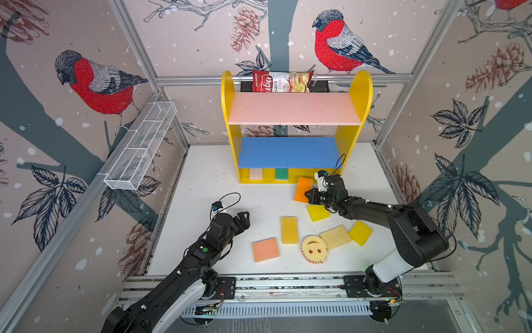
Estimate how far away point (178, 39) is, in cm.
89.9
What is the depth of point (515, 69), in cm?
54.7
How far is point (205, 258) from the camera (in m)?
0.58
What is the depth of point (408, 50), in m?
0.88
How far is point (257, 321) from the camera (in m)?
0.69
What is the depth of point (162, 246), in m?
0.86
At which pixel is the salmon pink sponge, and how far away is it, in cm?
(266, 248), 83.5 cm
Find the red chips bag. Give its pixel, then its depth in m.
(263, 80), 0.878 m
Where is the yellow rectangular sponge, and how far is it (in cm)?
(289, 225), 90.5 cm
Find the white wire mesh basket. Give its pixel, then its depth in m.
(127, 172), 0.707 m
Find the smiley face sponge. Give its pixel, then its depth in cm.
(314, 249), 81.4 cm
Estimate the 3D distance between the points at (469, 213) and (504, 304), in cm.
26.3
